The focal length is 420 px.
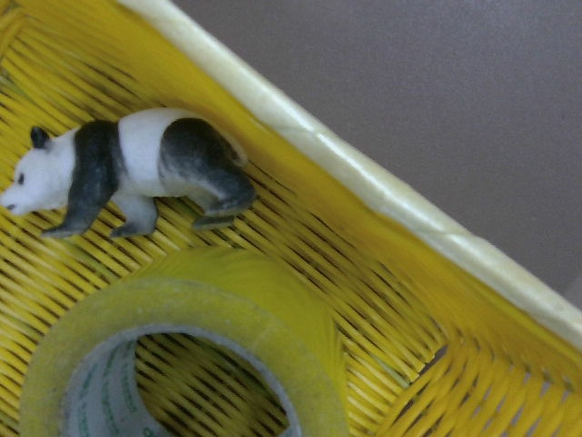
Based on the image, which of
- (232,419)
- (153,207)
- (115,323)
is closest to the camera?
(115,323)

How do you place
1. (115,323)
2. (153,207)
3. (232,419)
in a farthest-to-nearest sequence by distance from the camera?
(232,419)
(153,207)
(115,323)

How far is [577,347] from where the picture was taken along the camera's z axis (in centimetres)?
11.0

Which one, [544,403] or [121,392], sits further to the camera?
[121,392]

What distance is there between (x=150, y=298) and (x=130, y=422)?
0.280ft

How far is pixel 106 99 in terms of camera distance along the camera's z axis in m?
0.169

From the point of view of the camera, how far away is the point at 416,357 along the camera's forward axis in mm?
176

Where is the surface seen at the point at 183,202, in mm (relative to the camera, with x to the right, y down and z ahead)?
(-45, -6, 174)

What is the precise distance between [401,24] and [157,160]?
110mm

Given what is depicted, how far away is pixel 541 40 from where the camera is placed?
6.57 inches

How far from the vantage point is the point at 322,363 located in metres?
0.130

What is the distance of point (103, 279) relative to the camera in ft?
0.600

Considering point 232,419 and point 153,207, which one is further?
point 232,419

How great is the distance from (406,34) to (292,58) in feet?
0.154

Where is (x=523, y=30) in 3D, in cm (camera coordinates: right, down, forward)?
(9.3, -7.4, 16.7)

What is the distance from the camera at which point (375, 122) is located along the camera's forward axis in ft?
0.571

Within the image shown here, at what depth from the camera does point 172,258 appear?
166mm

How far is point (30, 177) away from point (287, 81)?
4.02 inches

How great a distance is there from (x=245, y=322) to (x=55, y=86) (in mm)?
124

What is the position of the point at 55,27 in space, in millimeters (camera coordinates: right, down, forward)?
(-90, -72, 159)

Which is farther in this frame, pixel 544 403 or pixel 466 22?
pixel 466 22

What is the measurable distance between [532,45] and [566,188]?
60 millimetres

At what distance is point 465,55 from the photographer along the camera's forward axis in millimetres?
169
